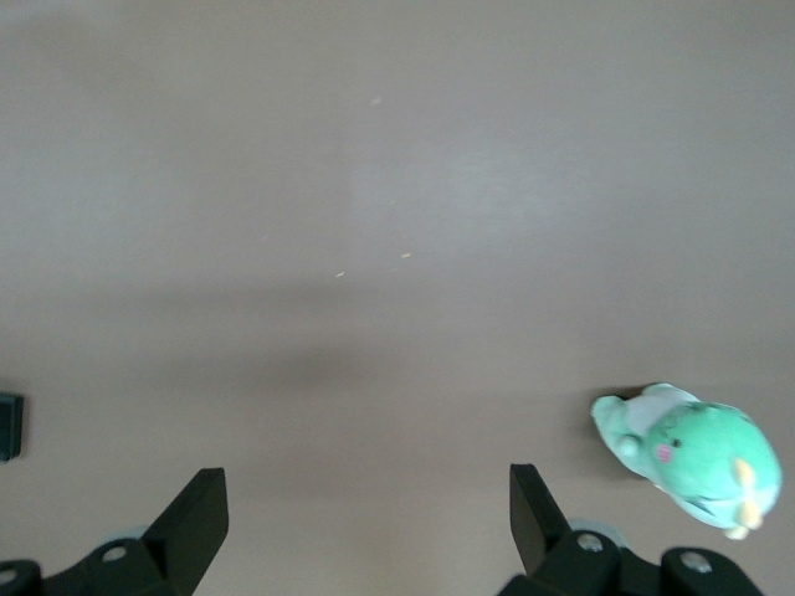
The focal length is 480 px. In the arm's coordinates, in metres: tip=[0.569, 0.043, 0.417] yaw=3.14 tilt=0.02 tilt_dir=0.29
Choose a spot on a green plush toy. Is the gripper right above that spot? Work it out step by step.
Green plush toy: at (699, 450)
Where the gripper would land: (393, 308)
Error right in the picture ≈ 0.275 m
Error up in the picture ≈ -0.111 m
Picture right, in the arm's axes = (cos(yaw), sin(yaw)) = (cos(3.14), sin(3.14)) = (-1.000, 0.002)
Picture up, in the arm's axes = (-sin(yaw), cos(yaw)) = (-0.002, -1.000)
Move = error right · picture right + error up · picture up = 0.275 · (-1.000, 0.002) + (-0.111) · (-0.002, -1.000) = (-0.275, 0.112) m
Goal = tip + move = (0.569, 0.043) + (-0.275, 0.112) = (0.294, 0.155) m
Length of the move = √((-0.275)² + 0.112²) = 0.297 m
Lined up (within 0.02 m)? 0.297 ≥ 0.02, so no
